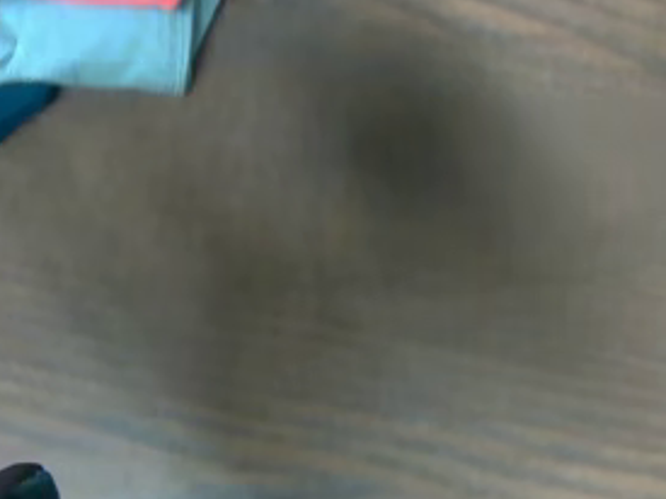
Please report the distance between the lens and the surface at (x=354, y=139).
30.8 cm
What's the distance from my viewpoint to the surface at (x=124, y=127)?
30.3 cm
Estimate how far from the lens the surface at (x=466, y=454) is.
27.6 cm
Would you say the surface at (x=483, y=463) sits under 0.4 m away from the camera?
Yes
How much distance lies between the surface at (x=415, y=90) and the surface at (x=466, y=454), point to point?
14.2 cm
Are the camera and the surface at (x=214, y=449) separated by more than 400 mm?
No
